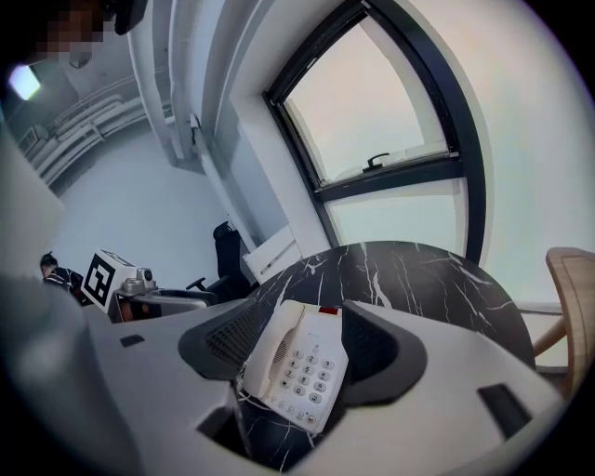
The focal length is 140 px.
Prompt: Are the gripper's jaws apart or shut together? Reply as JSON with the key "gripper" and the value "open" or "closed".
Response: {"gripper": "open"}

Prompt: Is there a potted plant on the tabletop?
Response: No, there isn't.

Prompt: Looking at this photo, what's the depth of pixel <186, 175>, in cm? Return JSON.
Response: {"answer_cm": 137}

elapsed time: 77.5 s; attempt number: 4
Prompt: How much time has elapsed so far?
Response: The elapsed time is 77.5 seconds.

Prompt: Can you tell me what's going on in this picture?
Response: A wide-angle view from a gripper shows a white push-button telephone on a dark marble-patterned table, with a black-framed window behind it.

